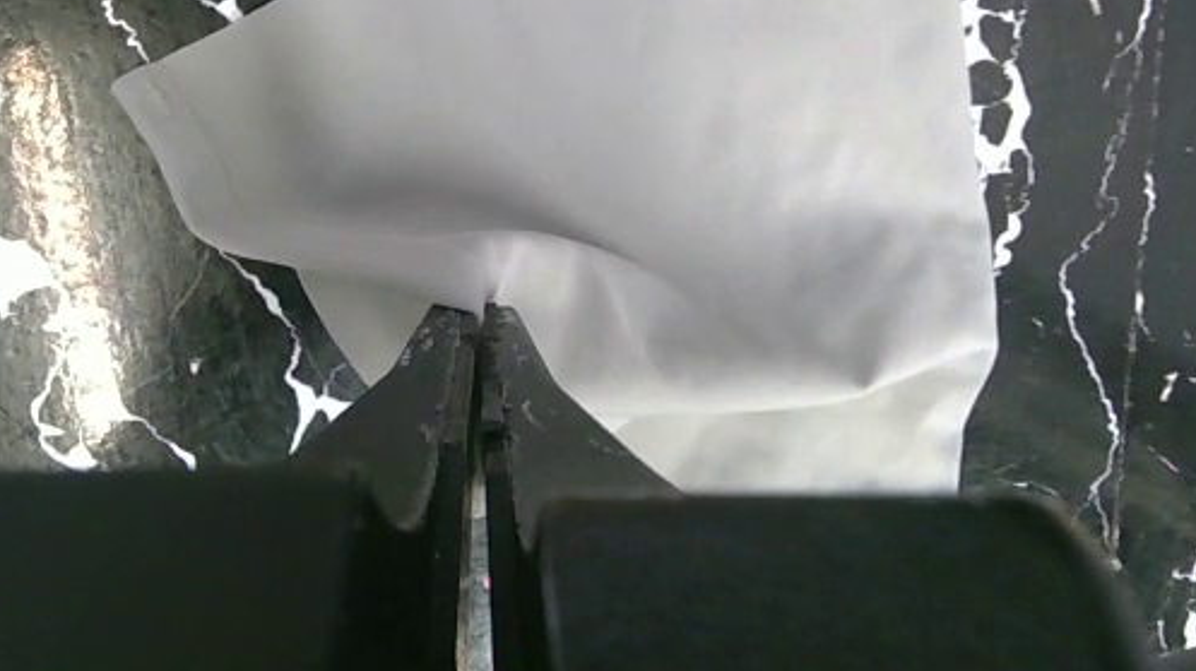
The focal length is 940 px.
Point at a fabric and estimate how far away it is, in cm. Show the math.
Position in the image: (614, 73)
Opposite edges: (176, 52), (961, 52)
Apparent size = 961 - 176 = 785 px
Real size: about 17.0 cm
Distance = focal length * real size / apparent size = 940 * 17.0 / 785 = 20.4 cm
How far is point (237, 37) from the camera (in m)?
0.17
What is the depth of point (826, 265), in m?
0.21
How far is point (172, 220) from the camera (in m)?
0.18
